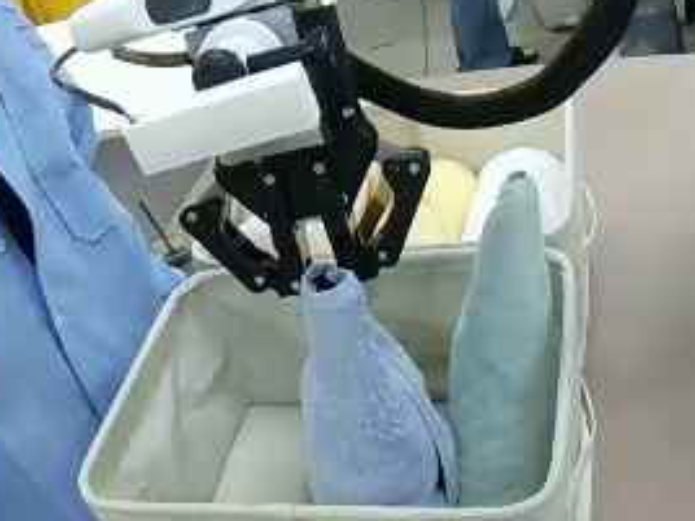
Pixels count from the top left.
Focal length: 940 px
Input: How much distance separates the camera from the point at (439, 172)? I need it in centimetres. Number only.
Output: 82.3
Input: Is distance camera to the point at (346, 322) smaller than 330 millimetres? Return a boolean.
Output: False
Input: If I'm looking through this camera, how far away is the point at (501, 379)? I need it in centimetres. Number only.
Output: 53.8
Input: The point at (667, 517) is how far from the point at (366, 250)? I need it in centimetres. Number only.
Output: 28.6
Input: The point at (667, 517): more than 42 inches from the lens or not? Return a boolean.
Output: False
